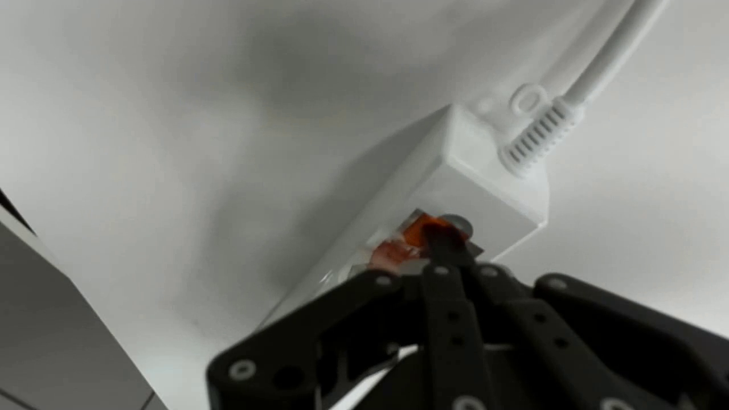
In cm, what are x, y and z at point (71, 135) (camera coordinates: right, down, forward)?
(-17.7, -4.3, 25.1)

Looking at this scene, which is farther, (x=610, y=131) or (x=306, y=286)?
(x=306, y=286)

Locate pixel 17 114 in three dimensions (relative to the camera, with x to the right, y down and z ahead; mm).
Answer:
(-209, -56, 251)

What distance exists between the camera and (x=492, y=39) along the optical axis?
15.0cm

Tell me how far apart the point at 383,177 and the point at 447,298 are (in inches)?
4.27

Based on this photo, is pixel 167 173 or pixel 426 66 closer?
pixel 426 66

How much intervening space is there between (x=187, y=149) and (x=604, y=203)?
8.29 inches

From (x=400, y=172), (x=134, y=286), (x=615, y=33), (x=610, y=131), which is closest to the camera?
(x=615, y=33)

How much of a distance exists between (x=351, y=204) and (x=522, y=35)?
117 millimetres

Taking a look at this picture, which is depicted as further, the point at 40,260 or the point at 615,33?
the point at 40,260

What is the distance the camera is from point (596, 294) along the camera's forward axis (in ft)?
0.379

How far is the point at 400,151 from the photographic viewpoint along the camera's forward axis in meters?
0.193

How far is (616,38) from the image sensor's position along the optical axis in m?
0.137

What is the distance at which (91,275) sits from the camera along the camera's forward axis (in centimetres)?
37.2

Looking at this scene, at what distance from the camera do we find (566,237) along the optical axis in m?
0.198

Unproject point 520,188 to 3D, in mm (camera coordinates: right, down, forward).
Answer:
(58, -7, 158)

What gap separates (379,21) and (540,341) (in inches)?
4.89

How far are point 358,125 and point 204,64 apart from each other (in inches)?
2.99

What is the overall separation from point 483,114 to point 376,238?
6.8 cm

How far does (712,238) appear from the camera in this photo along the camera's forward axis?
0.582 ft

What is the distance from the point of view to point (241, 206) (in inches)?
9.90

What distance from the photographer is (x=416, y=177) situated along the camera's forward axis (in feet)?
0.525

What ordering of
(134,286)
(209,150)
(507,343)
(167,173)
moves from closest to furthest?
(507,343), (209,150), (167,173), (134,286)
